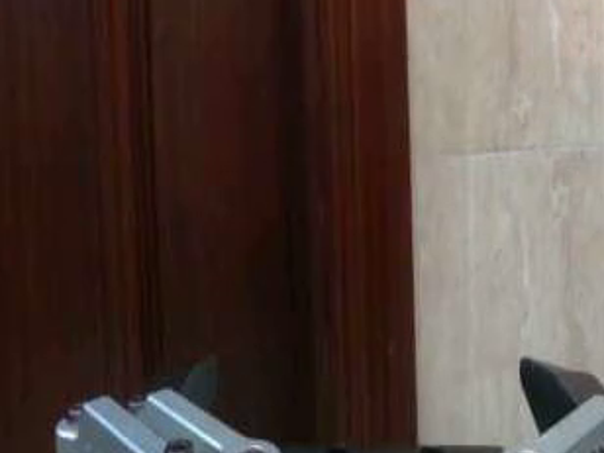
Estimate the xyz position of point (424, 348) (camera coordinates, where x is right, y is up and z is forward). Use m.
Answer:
(0.097, -0.070, 0.501)

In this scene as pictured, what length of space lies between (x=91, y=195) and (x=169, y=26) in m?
0.13

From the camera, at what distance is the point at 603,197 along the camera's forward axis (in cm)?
51.2

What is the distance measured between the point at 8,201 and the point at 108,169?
0.268ft

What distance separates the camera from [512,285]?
19.95 inches

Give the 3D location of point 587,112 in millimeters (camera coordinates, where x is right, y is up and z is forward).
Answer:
(233, 70, 504)

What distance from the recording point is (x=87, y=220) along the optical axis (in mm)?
555

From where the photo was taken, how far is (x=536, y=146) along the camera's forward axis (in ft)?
1.64

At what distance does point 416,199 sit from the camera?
1.607 feet

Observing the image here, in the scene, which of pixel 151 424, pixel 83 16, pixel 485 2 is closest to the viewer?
pixel 151 424

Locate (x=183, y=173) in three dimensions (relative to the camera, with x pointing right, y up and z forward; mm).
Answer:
(-102, 36, 562)

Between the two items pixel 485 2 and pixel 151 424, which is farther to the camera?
pixel 485 2

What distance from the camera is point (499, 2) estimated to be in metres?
0.49

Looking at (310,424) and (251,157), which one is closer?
(310,424)

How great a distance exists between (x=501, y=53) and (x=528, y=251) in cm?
12.1

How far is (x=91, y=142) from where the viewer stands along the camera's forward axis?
54.8 cm

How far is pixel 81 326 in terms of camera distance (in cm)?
56.2

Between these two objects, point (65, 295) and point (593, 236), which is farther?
point (65, 295)

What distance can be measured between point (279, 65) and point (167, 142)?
109 millimetres

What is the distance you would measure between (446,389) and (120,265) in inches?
11.17

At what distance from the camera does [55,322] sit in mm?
559

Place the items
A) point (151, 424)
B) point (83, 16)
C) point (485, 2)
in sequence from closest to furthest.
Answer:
1. point (151, 424)
2. point (485, 2)
3. point (83, 16)

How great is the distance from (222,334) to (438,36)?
27.1 cm
